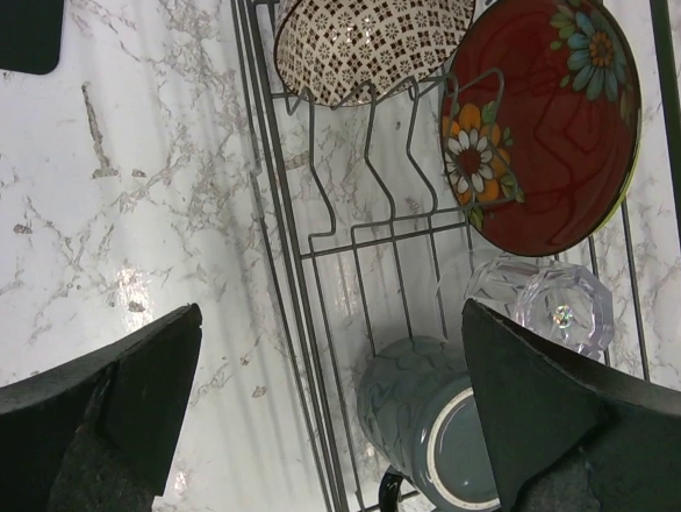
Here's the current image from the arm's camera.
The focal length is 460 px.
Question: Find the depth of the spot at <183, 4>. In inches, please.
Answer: 12.1 inches

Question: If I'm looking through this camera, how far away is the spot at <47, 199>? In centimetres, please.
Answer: 29.0 centimetres

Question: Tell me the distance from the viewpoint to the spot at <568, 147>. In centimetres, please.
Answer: 25.7 centimetres

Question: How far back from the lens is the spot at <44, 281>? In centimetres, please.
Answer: 29.1 centimetres

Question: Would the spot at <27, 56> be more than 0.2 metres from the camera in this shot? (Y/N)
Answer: Y

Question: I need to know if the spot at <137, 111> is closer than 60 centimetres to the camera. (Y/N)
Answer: Y

